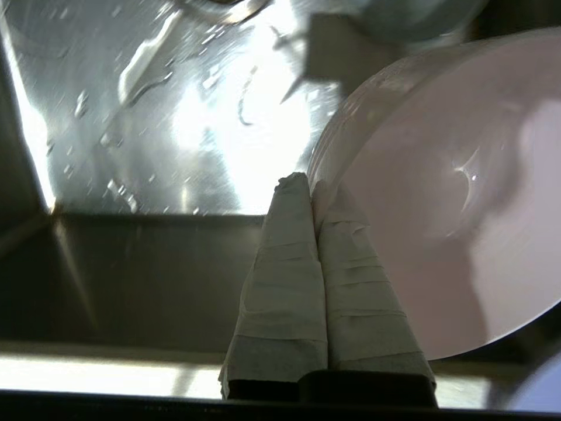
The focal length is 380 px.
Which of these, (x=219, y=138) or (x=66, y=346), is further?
(x=219, y=138)

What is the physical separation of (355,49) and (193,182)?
0.720ft

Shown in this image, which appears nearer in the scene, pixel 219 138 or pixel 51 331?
pixel 51 331

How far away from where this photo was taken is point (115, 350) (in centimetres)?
27.9

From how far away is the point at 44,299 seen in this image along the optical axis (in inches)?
13.02

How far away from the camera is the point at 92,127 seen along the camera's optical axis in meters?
0.418

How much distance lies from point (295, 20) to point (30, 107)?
0.308 meters

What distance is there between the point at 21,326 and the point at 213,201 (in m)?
0.214

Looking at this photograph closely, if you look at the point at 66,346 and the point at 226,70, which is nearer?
the point at 66,346

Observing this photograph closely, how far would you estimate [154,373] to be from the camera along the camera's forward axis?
26.2cm

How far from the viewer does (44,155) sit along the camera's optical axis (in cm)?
43.4

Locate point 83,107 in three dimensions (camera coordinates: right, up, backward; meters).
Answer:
(-0.219, 0.114, -0.412)

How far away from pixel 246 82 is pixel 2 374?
0.329 meters

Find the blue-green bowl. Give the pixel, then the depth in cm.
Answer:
[413, 18], 35.0 cm

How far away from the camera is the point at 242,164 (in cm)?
41.4

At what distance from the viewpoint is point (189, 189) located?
428 millimetres

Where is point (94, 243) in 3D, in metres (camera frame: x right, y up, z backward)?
(-0.205, -0.036, -0.409)

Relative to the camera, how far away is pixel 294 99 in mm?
388
